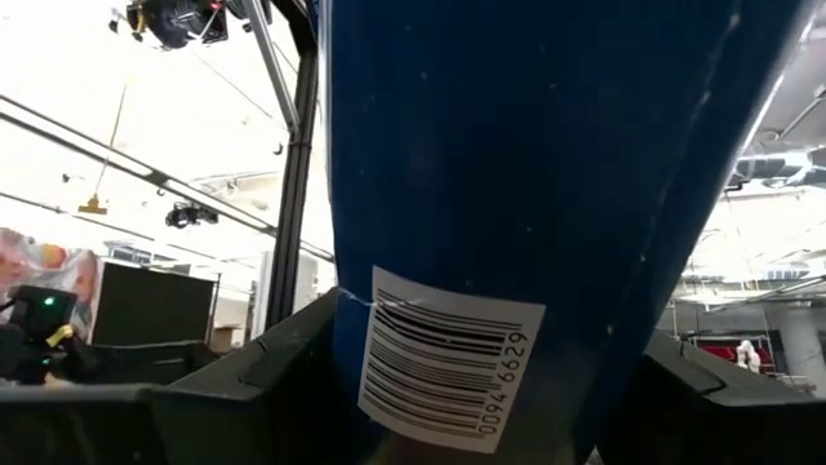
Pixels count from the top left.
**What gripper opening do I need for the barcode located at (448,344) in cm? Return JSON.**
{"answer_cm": 2.5}

